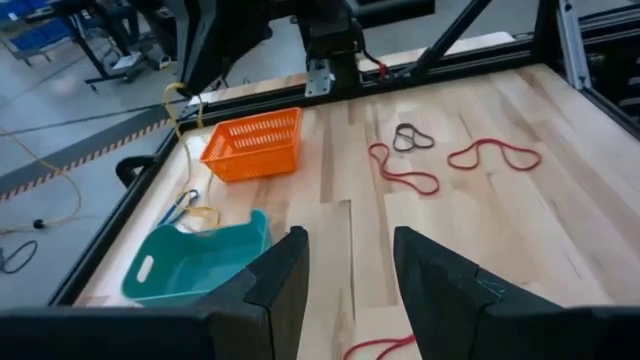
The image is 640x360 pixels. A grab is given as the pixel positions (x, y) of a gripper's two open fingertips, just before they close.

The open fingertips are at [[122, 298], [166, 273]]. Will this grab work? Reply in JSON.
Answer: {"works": true}

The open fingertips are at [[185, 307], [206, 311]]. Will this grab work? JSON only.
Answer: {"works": false, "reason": "finger_hits_object"}

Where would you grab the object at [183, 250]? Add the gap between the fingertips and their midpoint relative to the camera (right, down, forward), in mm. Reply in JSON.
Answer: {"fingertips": [[191, 322], [199, 297]], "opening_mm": 26, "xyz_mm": [-129, 128, 326]}

